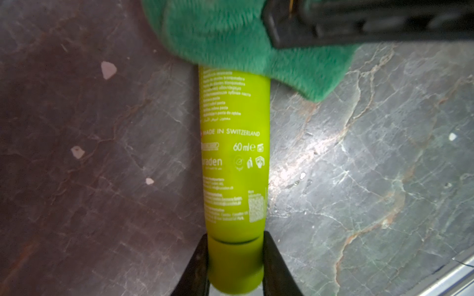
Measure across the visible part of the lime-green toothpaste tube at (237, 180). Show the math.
Real size ~ 3.2 cm
Endpoints: (203, 180), (268, 180)
Size in the image = 268 - 203 = 65 px
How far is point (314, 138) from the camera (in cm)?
10.4
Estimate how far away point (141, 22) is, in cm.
9.1
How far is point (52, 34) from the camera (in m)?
0.09
